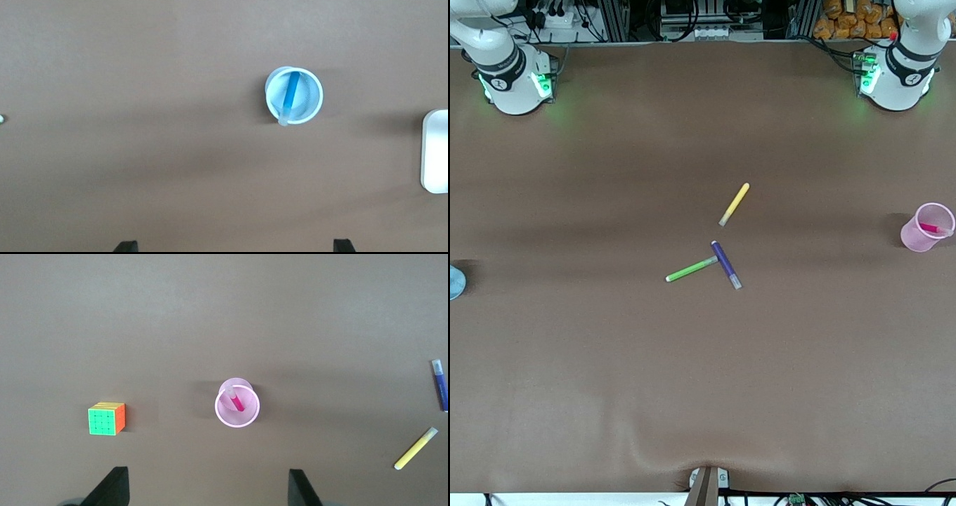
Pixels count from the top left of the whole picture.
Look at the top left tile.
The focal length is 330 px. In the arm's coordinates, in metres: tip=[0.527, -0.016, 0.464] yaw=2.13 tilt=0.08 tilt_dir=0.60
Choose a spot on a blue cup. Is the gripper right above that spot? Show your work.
Blue cup: at (313, 96)
Going straight down, the gripper lands at: (248, 108)
Offset right in the image ~ 0.112 m
Offset up in the image ~ 0.029 m
Image right, in the arm's axes = (cos(yaw), sin(yaw)) = (cos(2.13), sin(2.13)) = (-0.531, 0.848)
Image up, in the arm's axes = (-sin(yaw), cos(yaw)) = (-0.848, -0.531)
Move = offset right * image right + offset up * image up = 0.112 * (-0.531, 0.848) + 0.029 * (-0.848, -0.531) = (-0.084, 0.080) m
Target = tip + move = (0.527, -0.016) + (-0.084, 0.080) = (0.443, 0.064) m
Length of the move = sqrt((-0.084)**2 + 0.080**2) = 0.116 m
Lined up (within 0.02 m)? 0.116 >= 0.02, so no
